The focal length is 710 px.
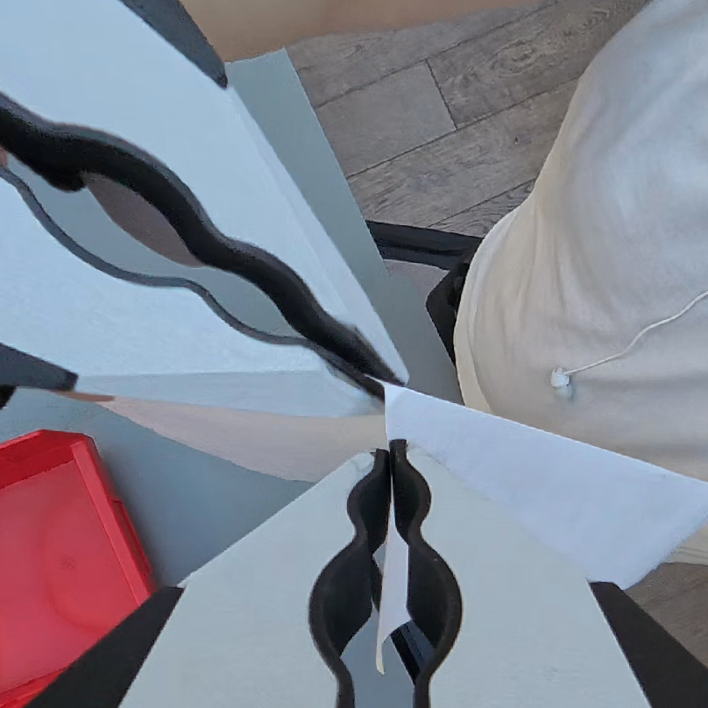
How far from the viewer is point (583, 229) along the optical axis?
0.428 metres

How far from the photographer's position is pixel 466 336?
2.155 feet

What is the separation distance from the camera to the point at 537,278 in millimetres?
495

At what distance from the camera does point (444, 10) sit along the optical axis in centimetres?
38.4

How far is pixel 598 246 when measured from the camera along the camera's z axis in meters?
0.417
